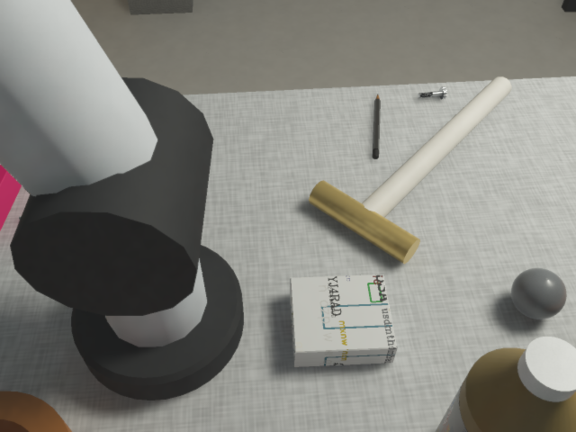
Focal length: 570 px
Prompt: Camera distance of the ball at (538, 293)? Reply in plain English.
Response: The ball at (538, 293) sits about 46.0 centimeters away.

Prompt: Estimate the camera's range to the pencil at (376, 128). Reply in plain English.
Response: It's roughly 63.6 centimeters from the lens.

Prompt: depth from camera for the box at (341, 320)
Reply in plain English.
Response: It's about 45.6 centimeters away.

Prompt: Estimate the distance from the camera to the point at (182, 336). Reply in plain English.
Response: 43.3 centimeters or so.

